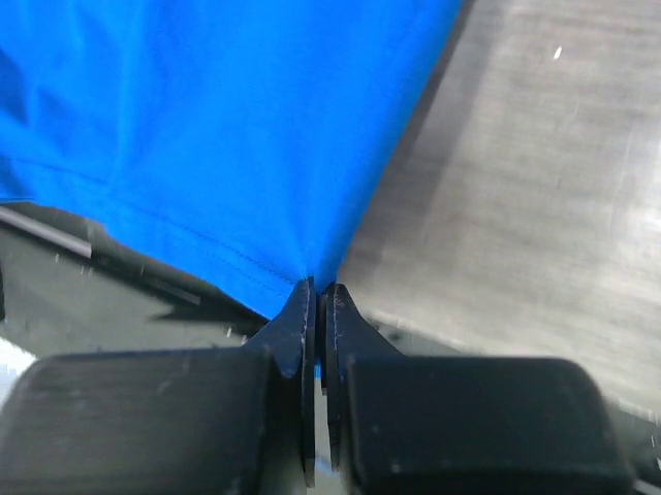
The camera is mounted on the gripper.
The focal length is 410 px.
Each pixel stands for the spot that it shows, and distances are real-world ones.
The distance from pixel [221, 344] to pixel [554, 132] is 181 millimeters.
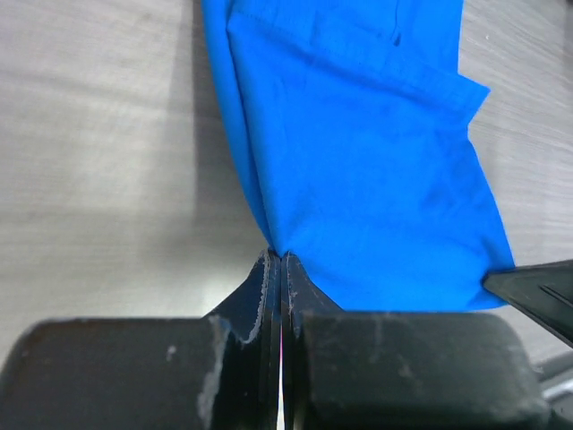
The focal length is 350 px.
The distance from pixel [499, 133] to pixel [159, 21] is 358 millimeters.
